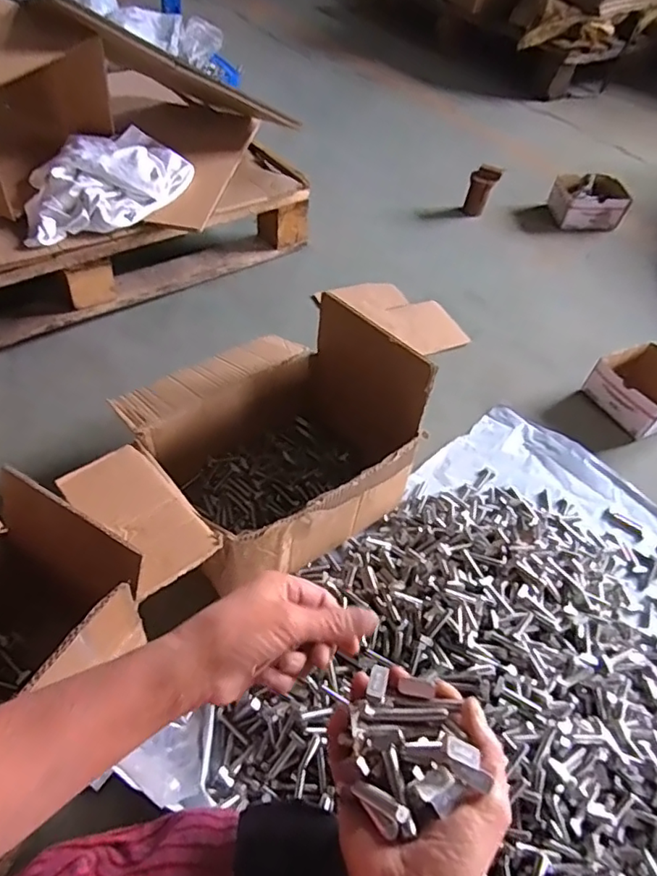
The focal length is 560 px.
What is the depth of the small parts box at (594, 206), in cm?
153.4
